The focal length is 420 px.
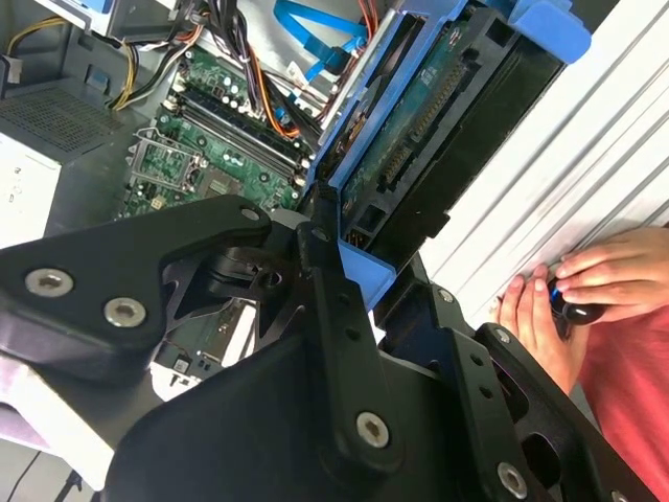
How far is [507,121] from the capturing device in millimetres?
104

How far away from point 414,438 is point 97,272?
2.51 inches

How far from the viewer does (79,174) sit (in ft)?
1.146

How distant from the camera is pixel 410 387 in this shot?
8.6 cm

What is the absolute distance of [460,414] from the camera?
80 millimetres

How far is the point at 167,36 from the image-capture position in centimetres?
33.4

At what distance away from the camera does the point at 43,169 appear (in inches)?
12.39

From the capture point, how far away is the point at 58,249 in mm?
72

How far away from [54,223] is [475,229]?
0.428m

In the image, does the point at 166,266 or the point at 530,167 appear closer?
the point at 166,266

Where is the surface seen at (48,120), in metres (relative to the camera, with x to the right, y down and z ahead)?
(-0.240, -0.107, 0.345)

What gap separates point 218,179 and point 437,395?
0.415 metres

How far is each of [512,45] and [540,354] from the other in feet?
1.604

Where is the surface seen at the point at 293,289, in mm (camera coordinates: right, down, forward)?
(-11, 11, 112)

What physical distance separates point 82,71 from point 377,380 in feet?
1.596

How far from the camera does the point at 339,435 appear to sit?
62 mm

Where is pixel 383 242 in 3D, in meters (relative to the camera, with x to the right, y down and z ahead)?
(0.016, -0.002, 0.129)

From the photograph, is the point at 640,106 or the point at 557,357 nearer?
the point at 640,106

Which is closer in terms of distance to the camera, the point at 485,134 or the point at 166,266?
the point at 166,266

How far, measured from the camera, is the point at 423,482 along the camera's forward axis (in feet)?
0.224

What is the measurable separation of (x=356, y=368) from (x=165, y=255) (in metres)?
0.044

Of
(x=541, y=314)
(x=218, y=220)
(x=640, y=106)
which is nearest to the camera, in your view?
(x=218, y=220)

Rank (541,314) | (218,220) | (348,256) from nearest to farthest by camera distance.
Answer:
1. (218,220)
2. (348,256)
3. (541,314)
